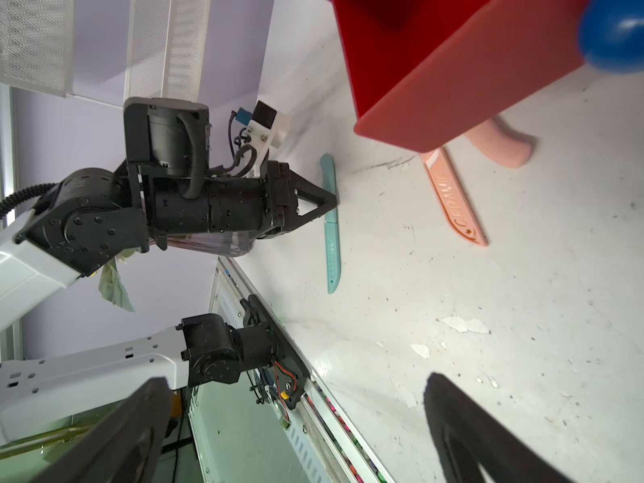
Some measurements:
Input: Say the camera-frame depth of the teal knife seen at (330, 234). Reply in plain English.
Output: Roughly 358 millimeters.
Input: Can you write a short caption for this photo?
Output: A black and white robot arm reaches over a worn white table with slim teal and orange tools and a red container.
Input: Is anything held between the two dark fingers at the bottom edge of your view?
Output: No, there is nothing between those two fingers.
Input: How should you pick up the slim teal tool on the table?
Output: Gently, keeping clear of any sharp edge.
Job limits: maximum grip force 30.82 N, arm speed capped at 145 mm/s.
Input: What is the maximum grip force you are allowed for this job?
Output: 30.82 N
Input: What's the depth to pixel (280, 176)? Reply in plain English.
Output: 297 millimeters.
